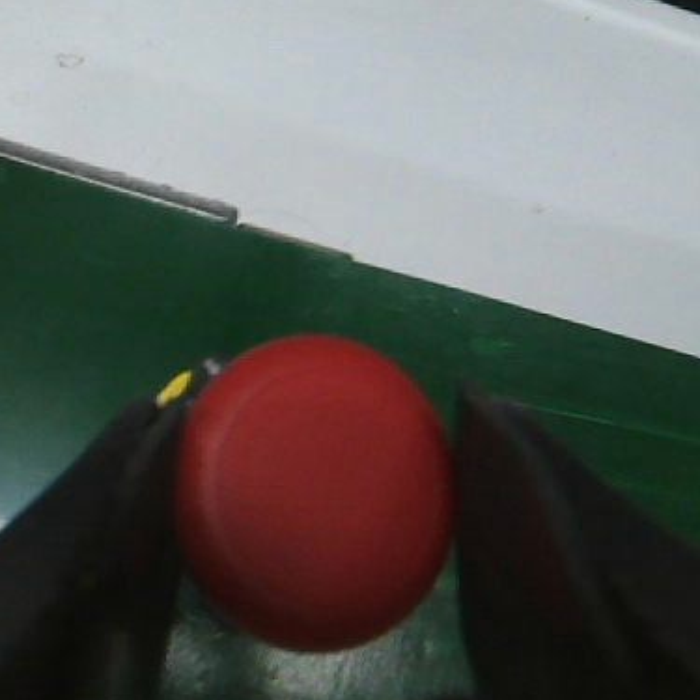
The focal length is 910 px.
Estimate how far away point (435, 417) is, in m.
0.12
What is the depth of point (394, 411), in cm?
11.8
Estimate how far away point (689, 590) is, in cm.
7.5
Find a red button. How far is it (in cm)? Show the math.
Pixel: (316, 504)
Edges: (314, 336), (314, 648)
Size in pixels = 648 − 336 = 312 px
Physical size ≈ 3.8 cm
Distance = focal length × physical size / size in pixels = 910 × 3.8 / 312 = 11.1 cm
